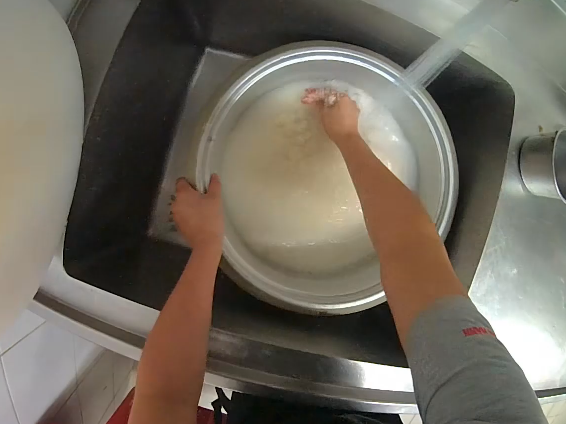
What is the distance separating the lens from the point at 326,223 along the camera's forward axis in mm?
589

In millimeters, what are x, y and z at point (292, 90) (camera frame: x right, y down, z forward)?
(17, -229, 543)

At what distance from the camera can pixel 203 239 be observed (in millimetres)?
406

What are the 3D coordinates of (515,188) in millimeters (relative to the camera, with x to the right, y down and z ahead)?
(377, -46, 391)

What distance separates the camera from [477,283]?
0.399m

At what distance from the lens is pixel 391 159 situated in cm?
57.7

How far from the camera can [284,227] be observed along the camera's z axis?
57.7cm

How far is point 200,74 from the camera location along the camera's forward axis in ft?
2.228

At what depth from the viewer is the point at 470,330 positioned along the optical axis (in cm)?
19.9

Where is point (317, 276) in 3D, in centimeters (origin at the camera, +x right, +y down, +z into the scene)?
(6.8, 12.8, 59.9)

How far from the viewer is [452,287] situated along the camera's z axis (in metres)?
0.262

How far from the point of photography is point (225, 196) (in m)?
0.557
